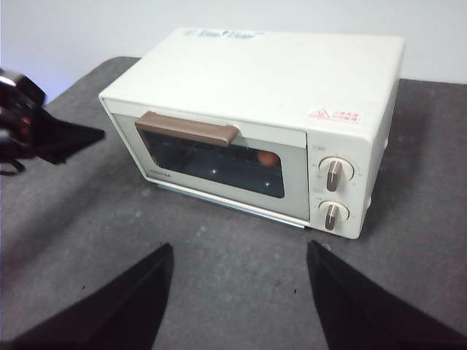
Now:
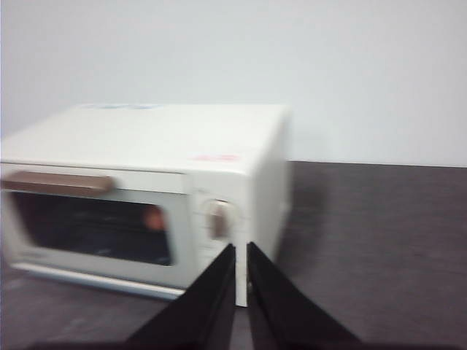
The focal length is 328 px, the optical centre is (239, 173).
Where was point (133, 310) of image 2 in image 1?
[245, 225]
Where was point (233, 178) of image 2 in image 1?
[355, 141]
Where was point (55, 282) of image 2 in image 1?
[178, 194]
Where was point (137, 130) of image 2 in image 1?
[250, 71]
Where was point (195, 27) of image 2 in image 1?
out of view
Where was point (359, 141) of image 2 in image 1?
out of view
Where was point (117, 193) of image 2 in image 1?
[238, 140]
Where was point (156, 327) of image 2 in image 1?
on the gripper
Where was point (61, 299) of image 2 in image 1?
[186, 209]
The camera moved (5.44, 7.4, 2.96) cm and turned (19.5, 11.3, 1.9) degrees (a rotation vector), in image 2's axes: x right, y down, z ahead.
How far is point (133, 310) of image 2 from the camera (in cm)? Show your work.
In image 1: (245, 225)
Lens distortion: small
With the camera's turn undone = (245, 225) rotated by (-19.5, -11.3, -1.9) degrees = (180, 354)
Parallax in x = 180 - 133 = 47 px
Pixels from centre = 180 - 239 = -59 px
Depth = (focal length * move right - pixels from centre * move ahead) / parallax = (328 * 5.44 - (-59) * 2.96) / 47 = (1784.32 - (-174.64)) / 47 = 1958.96 / 47 = 41.7 cm
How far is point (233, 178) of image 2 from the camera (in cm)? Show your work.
In image 1: (355, 141)
Lens distortion: small
With the camera's turn undone = (355, 141) rotated by (-19.5, -11.3, -1.9) degrees = (288, 251)
Parallax in y = 251 - 178 = 73 px
Pixels from centre = 251 - 173 = 78 px
Depth = (focal length * move down - pixels from centre * move ahead) / parallax = (328 * 7.4 - 78 * 2.96) / 73 = (2427.2 - 230.88) / 73 = 2196.32 / 73 = 30.1 cm
